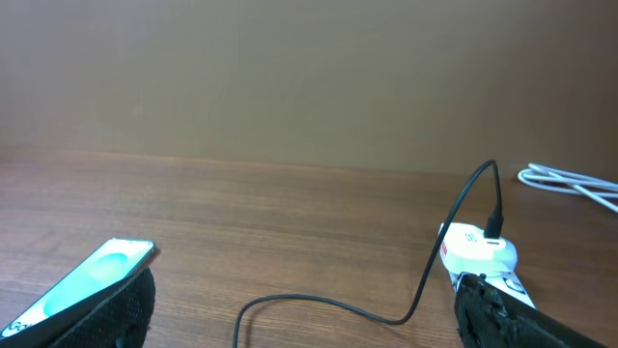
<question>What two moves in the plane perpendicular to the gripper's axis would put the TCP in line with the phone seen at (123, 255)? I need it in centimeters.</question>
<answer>left: 22.3 centimeters, down: 17.6 centimeters</answer>
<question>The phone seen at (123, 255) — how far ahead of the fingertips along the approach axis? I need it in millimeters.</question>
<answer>228 millimeters</answer>
